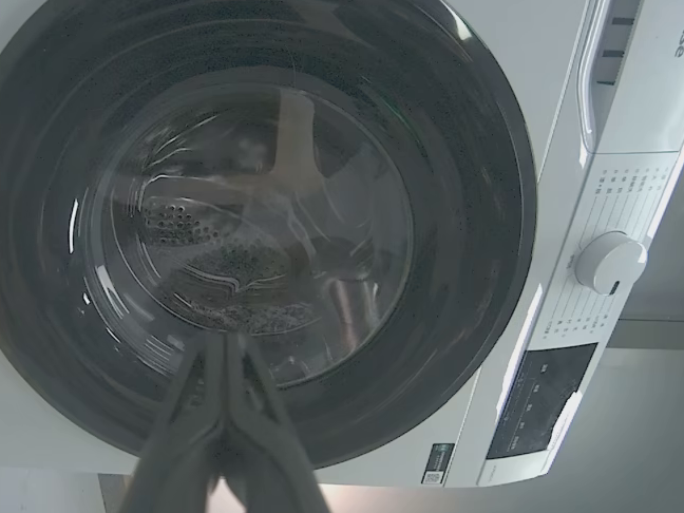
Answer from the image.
Prompt: Is the distance from the camera to the spot at pixel (10, 22) smaller than the distance from the camera to the spot at pixel (405, 439)? Return a boolean.
Response: True

Prompt: Any idea how far the spot at pixel (405, 439) is from the spot at pixel (525, 141) in centimeters?
Response: 35.0 cm

Prompt: Give the depth of the spot at pixel (605, 122) relative to the camera. I need it in centimeters.
Response: 49.9 cm

